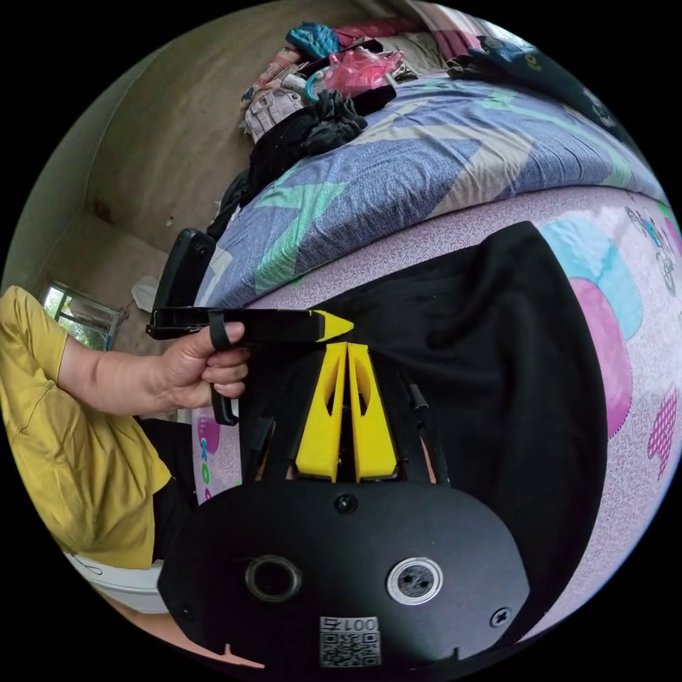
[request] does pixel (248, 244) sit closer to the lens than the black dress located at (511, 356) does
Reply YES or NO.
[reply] NO
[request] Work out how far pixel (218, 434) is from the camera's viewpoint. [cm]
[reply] Approximately 29 centimetres.
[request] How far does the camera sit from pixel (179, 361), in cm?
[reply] I'd say 13 centimetres.
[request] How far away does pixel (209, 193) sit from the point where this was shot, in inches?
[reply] It's roughly 62 inches from the lens.
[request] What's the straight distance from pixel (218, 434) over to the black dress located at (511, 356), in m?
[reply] Estimated: 0.42 metres.
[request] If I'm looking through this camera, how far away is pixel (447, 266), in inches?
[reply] Approximately 6 inches.
